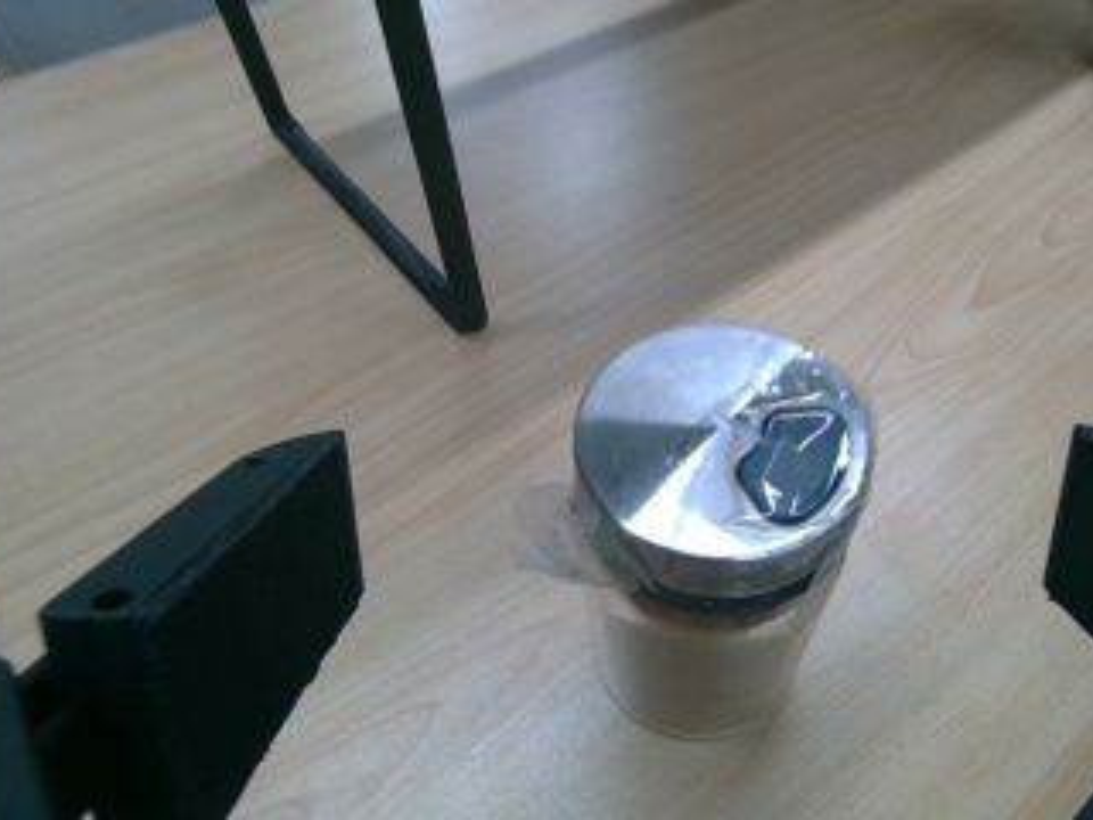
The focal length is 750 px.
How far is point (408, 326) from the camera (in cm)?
41.7
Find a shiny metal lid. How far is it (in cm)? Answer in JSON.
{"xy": [746, 538], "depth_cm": 16.5}
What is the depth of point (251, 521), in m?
0.071
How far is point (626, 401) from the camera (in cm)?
18.8
